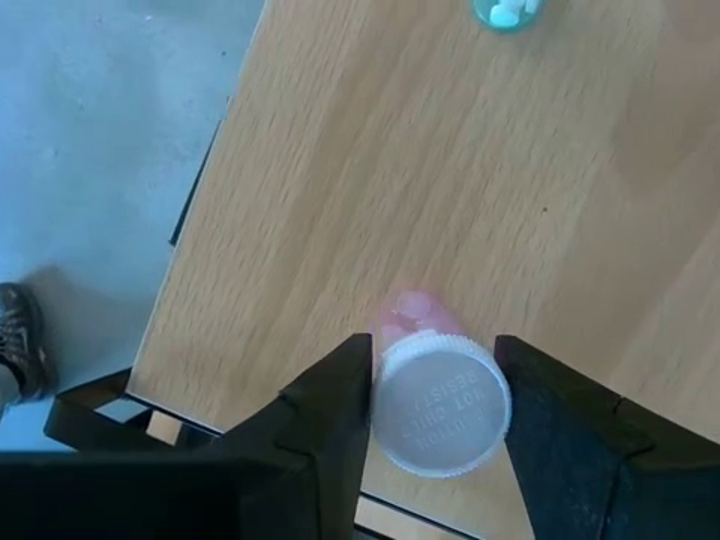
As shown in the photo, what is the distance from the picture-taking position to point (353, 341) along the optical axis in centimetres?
9.9

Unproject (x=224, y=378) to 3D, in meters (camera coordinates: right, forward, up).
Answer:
(-0.044, 0.161, -0.035)

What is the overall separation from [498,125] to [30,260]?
4.726 feet

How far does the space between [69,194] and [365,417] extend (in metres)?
1.395

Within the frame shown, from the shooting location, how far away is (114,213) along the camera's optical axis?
125.1cm

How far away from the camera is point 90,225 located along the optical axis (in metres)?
1.262

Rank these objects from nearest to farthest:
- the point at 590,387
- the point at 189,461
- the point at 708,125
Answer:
the point at 189,461 < the point at 590,387 < the point at 708,125

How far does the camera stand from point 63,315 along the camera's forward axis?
128.4cm

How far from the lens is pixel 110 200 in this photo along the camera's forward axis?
125.0cm

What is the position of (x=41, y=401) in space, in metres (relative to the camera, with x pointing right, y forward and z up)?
(-0.796, 1.270, -0.330)

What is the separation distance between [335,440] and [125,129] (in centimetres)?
135.1

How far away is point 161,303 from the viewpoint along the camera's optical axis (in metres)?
0.163

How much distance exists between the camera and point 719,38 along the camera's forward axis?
13.6 cm

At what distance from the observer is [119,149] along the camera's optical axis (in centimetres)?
123.9

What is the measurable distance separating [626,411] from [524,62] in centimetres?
11.5

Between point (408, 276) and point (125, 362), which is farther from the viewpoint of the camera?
point (125, 362)

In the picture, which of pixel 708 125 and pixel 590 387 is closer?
pixel 590 387
